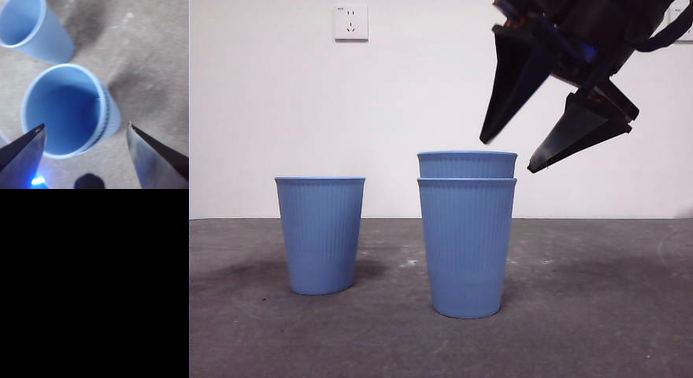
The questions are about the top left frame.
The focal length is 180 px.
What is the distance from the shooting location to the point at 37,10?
0.27m

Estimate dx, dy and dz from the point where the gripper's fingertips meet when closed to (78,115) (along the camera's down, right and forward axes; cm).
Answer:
(0.6, -1.7, 13.3)

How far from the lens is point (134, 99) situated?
0.26m

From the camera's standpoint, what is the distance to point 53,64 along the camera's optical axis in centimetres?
31.5

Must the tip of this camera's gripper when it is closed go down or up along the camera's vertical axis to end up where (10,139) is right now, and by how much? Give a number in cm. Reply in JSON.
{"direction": "down", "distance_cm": 5.9}

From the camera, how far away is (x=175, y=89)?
0.24m

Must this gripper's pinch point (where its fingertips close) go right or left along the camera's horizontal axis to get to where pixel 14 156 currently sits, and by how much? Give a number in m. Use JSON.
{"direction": "left", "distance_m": 0.025}

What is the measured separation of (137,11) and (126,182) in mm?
279

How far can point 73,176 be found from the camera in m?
0.27

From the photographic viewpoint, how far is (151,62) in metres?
0.26

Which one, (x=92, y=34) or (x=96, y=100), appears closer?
(x=96, y=100)

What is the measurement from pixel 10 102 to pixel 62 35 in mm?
173

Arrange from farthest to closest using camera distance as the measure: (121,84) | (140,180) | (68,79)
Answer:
(121,84) → (68,79) → (140,180)

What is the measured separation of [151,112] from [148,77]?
0.05m

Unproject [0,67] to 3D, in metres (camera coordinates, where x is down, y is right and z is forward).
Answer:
(-0.059, -0.200, 0.372)

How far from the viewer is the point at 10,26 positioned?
0.26m

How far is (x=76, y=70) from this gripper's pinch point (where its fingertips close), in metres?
0.07

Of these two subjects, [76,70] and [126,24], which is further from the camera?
[126,24]

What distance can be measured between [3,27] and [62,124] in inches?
6.45

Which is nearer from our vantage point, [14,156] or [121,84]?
[14,156]

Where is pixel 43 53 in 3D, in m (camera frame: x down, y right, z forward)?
(-0.060, -0.074, 0.256)

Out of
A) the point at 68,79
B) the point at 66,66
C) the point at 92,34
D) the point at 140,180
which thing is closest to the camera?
the point at 140,180

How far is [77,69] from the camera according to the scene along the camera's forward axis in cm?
17.3

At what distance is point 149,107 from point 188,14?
14.3 cm

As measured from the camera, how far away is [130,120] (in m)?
0.26

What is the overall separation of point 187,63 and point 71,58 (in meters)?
0.18

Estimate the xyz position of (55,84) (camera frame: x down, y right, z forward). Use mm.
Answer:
(-11, -43, 193)
